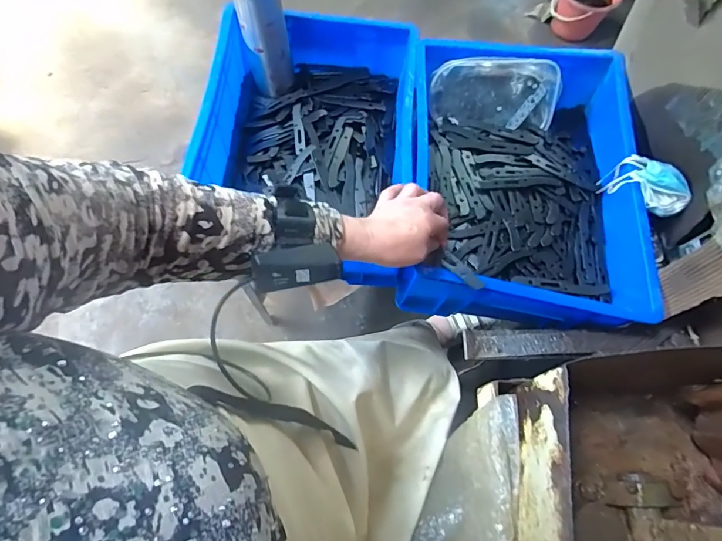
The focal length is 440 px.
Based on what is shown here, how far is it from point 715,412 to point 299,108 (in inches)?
27.62

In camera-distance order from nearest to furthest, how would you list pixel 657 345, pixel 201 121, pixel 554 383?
pixel 554 383 → pixel 657 345 → pixel 201 121

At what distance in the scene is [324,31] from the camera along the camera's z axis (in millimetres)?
716

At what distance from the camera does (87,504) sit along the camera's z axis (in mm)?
146

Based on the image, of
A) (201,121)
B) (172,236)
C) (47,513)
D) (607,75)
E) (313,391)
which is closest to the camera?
(47,513)

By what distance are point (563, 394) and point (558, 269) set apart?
265mm

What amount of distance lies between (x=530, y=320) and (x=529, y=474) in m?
0.221

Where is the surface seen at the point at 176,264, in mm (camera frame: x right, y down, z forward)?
(-143, -4, 339)

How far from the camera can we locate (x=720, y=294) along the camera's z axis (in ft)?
1.494

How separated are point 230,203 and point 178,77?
5.295ft

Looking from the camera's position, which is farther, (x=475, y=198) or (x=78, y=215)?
(x=475, y=198)

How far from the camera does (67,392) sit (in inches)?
6.49

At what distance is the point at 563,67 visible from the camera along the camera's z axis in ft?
2.231

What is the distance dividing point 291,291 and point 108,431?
3.790ft

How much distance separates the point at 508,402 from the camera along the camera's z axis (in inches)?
19.32

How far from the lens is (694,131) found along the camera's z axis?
522 millimetres

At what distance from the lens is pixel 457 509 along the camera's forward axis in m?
0.514

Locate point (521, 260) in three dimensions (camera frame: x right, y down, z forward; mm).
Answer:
(226, -14, 618)

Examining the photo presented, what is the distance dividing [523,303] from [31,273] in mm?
484

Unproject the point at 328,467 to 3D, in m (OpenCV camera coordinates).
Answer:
(-0.032, 0.194, 0.433)

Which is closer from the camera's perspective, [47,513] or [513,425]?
[47,513]

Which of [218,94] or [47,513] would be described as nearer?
[47,513]

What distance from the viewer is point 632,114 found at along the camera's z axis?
63.3 centimetres
